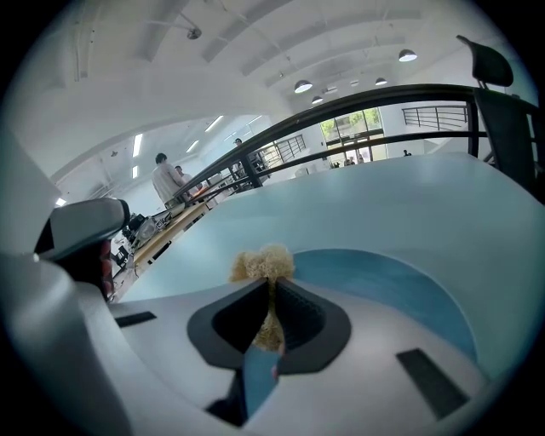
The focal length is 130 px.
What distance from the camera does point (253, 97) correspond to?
11.606 ft

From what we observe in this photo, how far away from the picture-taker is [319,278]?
131 millimetres

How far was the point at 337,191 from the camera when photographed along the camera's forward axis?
311 millimetres

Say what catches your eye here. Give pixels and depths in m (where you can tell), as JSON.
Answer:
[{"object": "sponge", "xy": [262, 265], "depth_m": 0.110}, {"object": "plate", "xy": [383, 282]}]

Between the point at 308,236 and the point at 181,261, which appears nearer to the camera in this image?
the point at 308,236

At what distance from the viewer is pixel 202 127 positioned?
4148 millimetres

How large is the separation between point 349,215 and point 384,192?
107mm

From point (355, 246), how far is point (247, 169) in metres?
0.859

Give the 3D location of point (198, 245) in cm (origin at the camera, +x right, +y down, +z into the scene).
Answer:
(-23.2, 10.7, 36.7)

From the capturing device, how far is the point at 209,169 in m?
1.061

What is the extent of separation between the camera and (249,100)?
3.423m

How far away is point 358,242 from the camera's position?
0.162 meters

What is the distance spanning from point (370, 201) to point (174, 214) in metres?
1.568

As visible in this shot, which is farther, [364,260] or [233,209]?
[233,209]

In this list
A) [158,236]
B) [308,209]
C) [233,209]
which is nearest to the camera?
[308,209]

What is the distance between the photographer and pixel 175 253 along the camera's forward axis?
392 mm

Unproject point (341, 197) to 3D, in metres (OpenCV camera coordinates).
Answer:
(0.165, -0.034, 0.275)

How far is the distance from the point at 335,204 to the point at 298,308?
0.242 meters
